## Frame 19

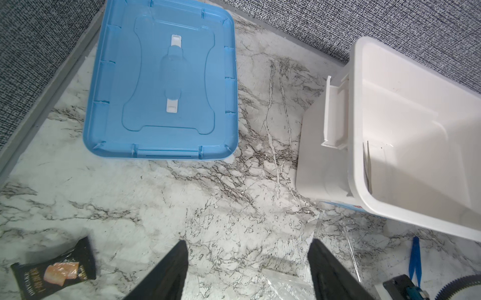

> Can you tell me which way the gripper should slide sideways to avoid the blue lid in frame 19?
right
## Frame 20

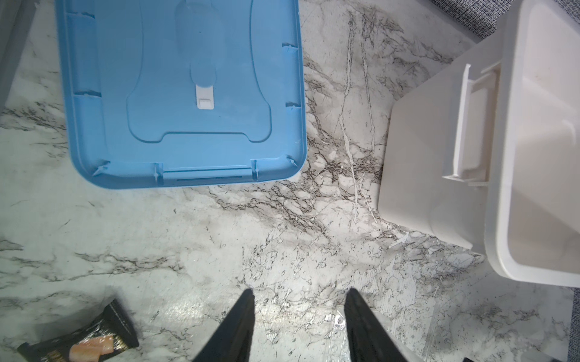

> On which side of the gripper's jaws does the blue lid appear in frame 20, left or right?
left
